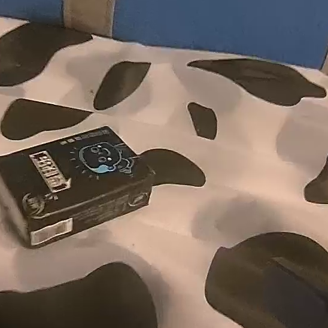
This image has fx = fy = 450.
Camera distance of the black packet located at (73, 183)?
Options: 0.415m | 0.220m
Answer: 0.220m
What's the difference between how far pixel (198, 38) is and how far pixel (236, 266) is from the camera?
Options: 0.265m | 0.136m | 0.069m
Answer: 0.136m
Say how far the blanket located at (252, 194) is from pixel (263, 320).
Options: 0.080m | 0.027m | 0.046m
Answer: 0.080m
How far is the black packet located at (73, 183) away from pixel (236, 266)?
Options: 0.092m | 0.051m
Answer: 0.092m
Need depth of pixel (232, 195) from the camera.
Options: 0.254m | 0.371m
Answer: 0.254m
